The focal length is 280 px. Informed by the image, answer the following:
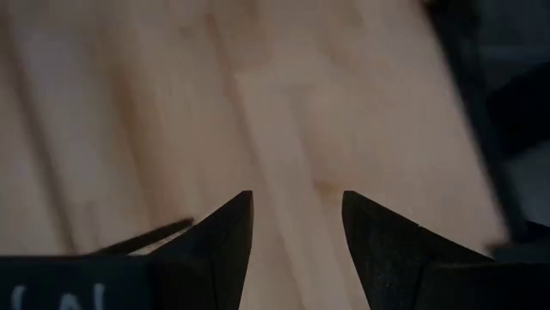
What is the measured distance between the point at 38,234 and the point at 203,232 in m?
0.374

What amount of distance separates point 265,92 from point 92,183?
0.223 m

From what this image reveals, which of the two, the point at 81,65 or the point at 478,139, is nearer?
the point at 478,139

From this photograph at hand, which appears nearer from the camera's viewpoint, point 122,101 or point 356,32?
point 356,32

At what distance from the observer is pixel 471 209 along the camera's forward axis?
262 millimetres

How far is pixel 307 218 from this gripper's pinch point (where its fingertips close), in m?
0.179

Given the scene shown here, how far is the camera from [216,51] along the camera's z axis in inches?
11.65

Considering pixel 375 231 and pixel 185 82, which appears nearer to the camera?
pixel 375 231

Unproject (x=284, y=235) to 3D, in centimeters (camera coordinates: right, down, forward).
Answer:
(0.7, 7.9, 28.6)

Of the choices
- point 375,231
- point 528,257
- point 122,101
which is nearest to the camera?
point 375,231

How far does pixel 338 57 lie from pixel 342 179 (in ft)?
0.402

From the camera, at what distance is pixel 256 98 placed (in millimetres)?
290

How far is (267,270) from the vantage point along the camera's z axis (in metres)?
0.288

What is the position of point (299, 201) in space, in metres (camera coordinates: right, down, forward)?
(0.023, 0.045, 0.283)

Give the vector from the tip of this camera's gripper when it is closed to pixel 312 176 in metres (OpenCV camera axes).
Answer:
(0.026, -0.001, 0.172)

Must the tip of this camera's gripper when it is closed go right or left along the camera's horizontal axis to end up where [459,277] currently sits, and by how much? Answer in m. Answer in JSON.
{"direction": "right", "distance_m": 0.022}

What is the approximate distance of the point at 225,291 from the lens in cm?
6.8

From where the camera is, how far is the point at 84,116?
31.8 cm

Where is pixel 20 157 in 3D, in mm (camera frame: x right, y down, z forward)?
(-307, -1, 330)

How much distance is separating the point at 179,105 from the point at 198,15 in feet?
0.326

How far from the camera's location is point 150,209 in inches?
12.05

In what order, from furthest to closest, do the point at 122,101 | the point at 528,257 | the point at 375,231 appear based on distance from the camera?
the point at 122,101, the point at 528,257, the point at 375,231

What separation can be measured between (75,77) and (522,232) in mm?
493

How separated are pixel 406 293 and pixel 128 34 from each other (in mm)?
358

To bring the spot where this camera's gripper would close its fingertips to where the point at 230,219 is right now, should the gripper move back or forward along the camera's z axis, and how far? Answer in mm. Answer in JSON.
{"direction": "back", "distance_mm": 30}

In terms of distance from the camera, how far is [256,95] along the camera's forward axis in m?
0.290

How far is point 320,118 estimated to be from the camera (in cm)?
28.1
